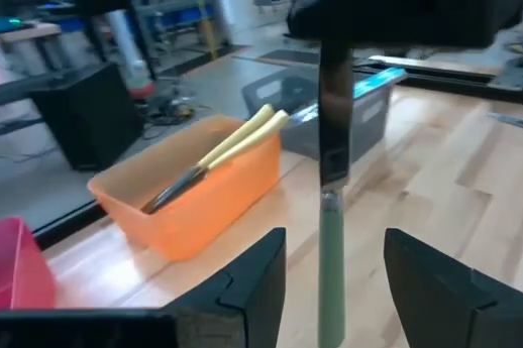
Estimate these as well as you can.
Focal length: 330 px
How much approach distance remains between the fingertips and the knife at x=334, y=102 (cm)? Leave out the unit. 1.6
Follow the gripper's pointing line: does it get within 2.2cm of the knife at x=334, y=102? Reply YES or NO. NO
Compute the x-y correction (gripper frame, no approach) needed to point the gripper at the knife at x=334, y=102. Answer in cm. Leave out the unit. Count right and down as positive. [-0.1, -4.4]
